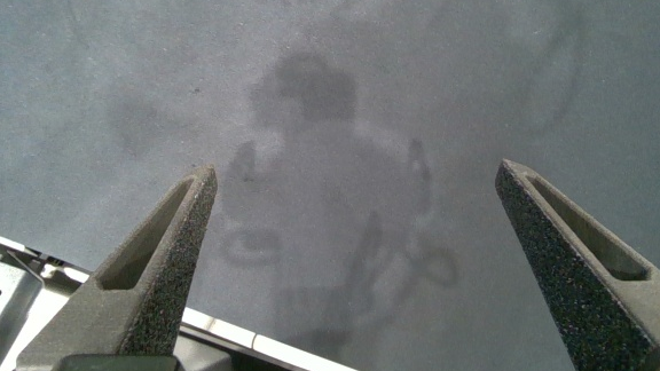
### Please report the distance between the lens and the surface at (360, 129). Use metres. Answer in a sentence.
I'd say 0.227 m.

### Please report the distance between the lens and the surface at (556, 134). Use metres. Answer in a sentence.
I'd say 0.235 m.

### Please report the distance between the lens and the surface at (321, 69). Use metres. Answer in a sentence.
I'd say 0.216 m.

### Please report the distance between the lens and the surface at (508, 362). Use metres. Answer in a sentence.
I'd say 0.284 m.

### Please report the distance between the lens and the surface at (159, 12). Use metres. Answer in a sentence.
I'd say 0.202 m.

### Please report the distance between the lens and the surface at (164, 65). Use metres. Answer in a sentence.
I'd say 0.210 m.

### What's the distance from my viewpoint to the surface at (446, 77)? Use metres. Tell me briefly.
Depth: 0.221 m.

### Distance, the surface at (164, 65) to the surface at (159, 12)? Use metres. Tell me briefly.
0.028 m or so.

